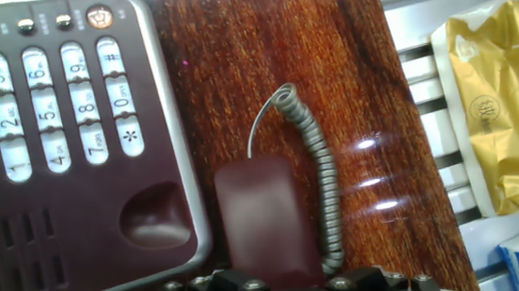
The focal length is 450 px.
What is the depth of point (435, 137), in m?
0.311
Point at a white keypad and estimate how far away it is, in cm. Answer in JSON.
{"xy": [92, 134], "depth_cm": 23.9}
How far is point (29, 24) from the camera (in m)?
0.241
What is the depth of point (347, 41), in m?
0.310
